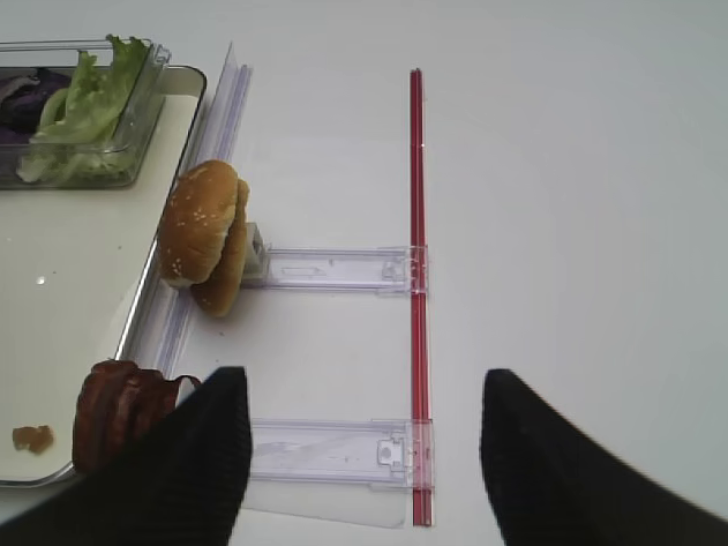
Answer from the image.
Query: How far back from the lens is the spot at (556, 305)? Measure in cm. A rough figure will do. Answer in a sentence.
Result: The camera is 36 cm from the spot at (556, 305).
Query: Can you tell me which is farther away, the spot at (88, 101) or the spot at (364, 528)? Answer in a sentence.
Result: The spot at (88, 101) is farther.
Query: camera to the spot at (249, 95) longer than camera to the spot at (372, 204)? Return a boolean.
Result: True
